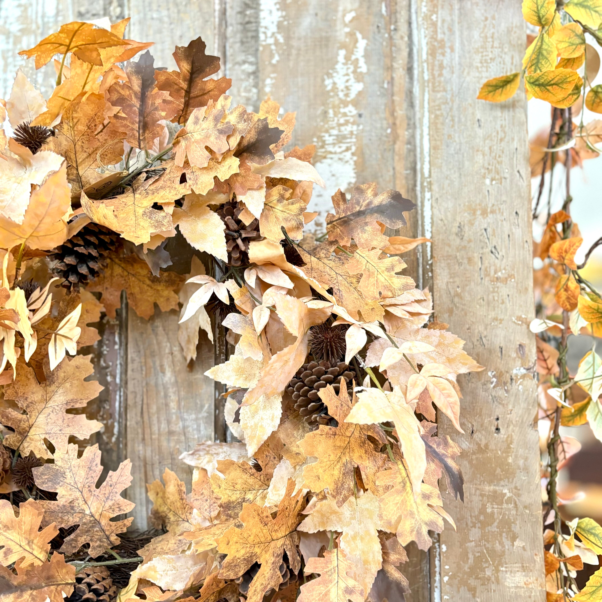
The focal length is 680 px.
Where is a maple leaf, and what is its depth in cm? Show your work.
Location: (341, 450)
Opposite edges: (341, 388), (341, 504)
Size in pixels = 504 - 388 = 116 px
Actual size ≈ 8.5 cm
Distance from the camera = focal length * actual size / size in pixels = 680 * 8.5 / 116 = 49.8 cm
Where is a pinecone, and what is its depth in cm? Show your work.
Location: (84, 254)
Opposite edges: (62, 285), (109, 229)
Size in pixels = sqrt((109 - 62)^2 + (285 - 229)^2) = 73 px
Actual size ≈ 6.1 cm
Distance from the camera = focal length * actual size / size in pixels = 680 * 6.1 / 73 = 56.8 cm
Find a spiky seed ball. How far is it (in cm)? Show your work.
Location: (328, 342)
Opposite edges: (321, 324), (335, 363)
Size in pixels = sqrt((335 - 321)^2 + (363 - 324)^2) = 41 px
Actual size ≈ 3.4 cm
Distance from the camera = focal length * actual size / size in pixels = 680 * 3.4 / 41 = 56.4 cm
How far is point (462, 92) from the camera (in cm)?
62.6
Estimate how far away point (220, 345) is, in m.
0.618
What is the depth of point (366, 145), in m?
0.633
